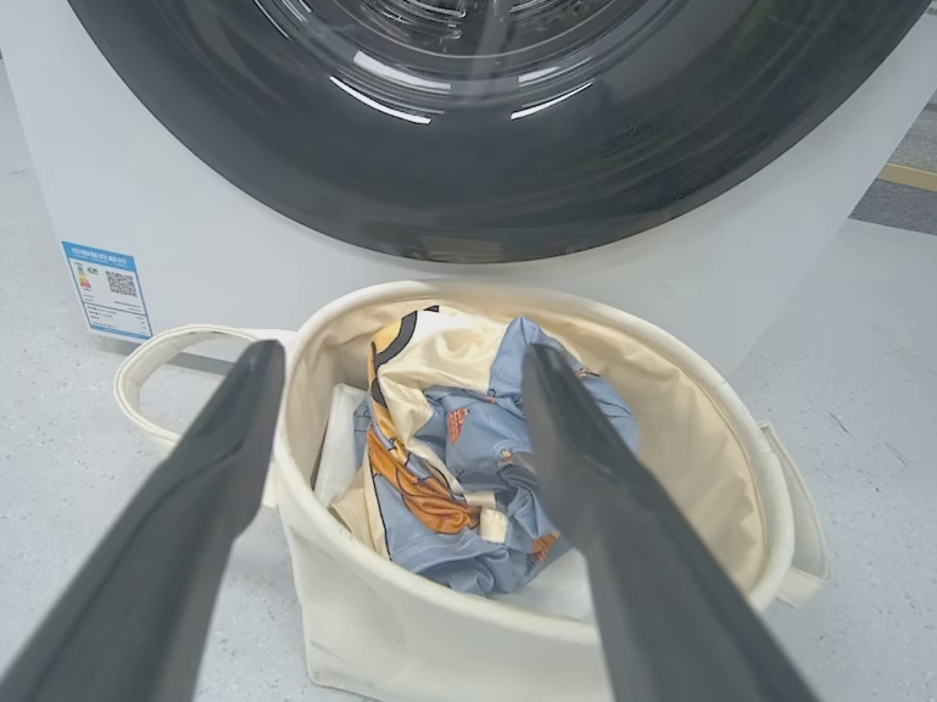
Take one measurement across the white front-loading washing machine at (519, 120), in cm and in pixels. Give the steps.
Actual span ≈ 61.0 cm
Edge pixels: (22, 120), (912, 120)
Apparent span = 912 - 22 = 890 px
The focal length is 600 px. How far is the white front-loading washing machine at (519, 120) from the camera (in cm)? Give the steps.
Depth = focal length * actual span / apparent span = 600 * 61.0 / 890 = 41.1 cm
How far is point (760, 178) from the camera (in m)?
0.391
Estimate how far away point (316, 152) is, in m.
0.401
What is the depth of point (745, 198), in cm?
40.2
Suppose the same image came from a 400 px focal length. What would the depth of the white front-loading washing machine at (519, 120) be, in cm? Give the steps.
Depth = focal length * actual span / apparent span = 400 * 61.0 / 890 = 27.4 cm
